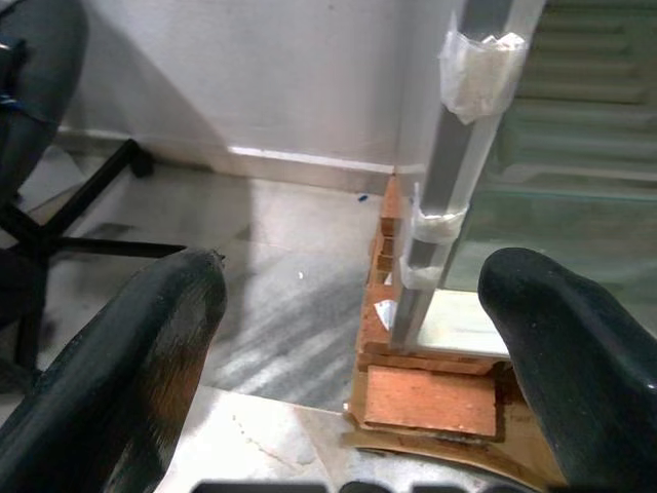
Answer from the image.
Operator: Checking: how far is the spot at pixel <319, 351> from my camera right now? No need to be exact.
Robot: 79 centimetres.
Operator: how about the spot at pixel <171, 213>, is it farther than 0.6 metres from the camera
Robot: Yes.
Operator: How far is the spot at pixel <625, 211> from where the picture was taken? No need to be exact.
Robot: 39 centimetres.
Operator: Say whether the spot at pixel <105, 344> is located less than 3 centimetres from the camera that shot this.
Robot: No.
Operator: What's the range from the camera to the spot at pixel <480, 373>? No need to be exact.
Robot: 67 centimetres.
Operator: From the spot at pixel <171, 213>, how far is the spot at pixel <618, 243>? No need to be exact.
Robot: 85 centimetres.
